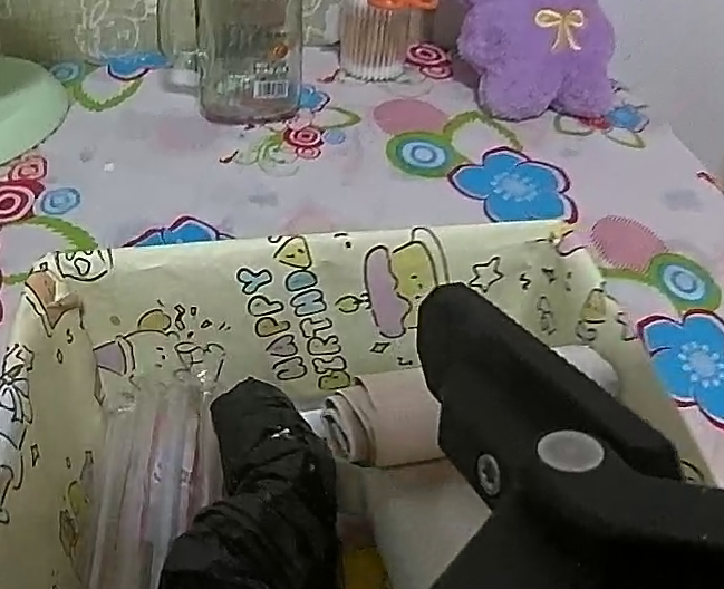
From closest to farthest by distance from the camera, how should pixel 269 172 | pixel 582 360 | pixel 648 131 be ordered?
pixel 582 360 < pixel 269 172 < pixel 648 131

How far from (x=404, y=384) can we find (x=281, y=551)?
0.058 meters

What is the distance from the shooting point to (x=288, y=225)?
1.313 ft

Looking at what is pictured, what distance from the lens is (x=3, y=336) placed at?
1.034ft

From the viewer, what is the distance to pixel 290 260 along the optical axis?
23.4 centimetres

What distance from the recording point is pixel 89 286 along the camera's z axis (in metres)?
0.221

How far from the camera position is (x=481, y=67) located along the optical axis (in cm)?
50.9

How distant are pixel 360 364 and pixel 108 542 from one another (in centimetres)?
11.8

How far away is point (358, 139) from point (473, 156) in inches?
3.21

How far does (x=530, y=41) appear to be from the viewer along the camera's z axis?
1.583 ft

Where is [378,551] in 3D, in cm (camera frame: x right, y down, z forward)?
(0.7, 7.7, 19.7)

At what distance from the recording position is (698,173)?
1.579 feet

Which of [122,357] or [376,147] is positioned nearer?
[122,357]

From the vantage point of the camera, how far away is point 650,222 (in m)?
0.428

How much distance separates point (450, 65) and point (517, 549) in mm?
562

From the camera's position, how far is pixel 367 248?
0.783 feet

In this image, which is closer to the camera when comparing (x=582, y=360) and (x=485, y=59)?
(x=582, y=360)

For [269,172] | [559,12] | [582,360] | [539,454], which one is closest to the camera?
[539,454]

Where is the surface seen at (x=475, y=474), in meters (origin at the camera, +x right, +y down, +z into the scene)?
(0.015, 0.023, 0.084)

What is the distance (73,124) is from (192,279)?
0.310 metres

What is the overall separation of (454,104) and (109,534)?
1.390 feet

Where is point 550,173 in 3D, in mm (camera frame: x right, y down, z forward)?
(133, -81, 463)

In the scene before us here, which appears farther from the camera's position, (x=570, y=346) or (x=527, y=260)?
(x=527, y=260)
